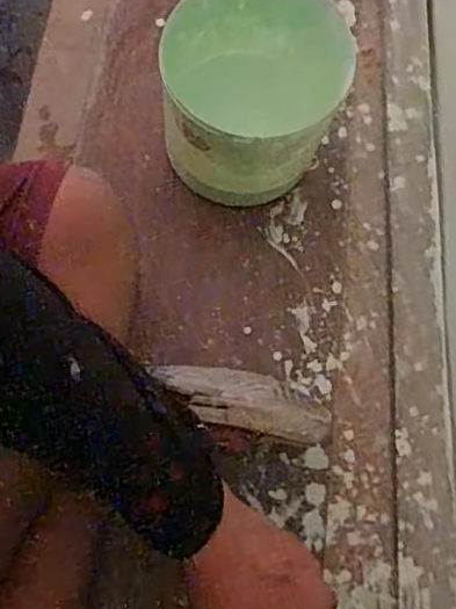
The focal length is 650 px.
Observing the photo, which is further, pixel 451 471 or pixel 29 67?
pixel 29 67

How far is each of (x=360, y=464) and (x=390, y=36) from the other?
17.70 inches

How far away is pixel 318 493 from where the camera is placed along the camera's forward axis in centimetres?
59.2

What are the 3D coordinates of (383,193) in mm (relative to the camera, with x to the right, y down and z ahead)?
(152, -114, 655)

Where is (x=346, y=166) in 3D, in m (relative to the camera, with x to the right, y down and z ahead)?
(0.118, -0.144, 0.665)

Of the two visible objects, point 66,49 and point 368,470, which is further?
point 66,49

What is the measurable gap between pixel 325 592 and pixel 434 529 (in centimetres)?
18.4

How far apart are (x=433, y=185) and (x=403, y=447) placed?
254 millimetres

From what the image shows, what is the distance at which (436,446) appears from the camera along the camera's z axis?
23.48 inches

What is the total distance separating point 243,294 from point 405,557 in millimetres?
259

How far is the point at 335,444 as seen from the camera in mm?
598

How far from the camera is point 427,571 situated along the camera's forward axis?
574mm

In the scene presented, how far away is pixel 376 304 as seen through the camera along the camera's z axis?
629 millimetres

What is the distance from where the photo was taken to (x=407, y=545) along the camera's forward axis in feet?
1.895

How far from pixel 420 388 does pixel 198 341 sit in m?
0.201

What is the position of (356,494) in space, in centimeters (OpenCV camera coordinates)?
(10.7, 16.0, 59.2)

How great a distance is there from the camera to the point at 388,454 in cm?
59.6

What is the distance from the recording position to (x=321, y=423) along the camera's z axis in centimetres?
51.5

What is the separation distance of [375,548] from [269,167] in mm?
332

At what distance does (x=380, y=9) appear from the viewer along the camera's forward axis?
28.19 inches

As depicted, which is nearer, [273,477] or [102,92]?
[273,477]
